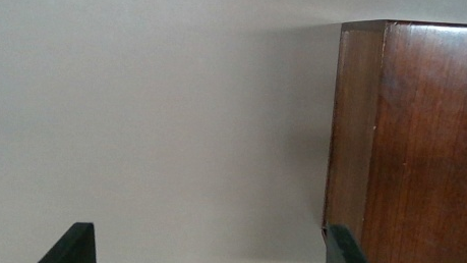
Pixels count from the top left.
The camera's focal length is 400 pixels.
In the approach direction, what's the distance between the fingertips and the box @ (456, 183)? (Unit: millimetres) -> Roughly 261 millimetres ahead of the tips.
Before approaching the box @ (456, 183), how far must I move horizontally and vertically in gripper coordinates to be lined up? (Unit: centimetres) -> You'd move 25.2 centimetres to the right and 5.7 centimetres down.
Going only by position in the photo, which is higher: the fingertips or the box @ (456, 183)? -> In the photo, the box @ (456, 183) appears higher than the fingertips.
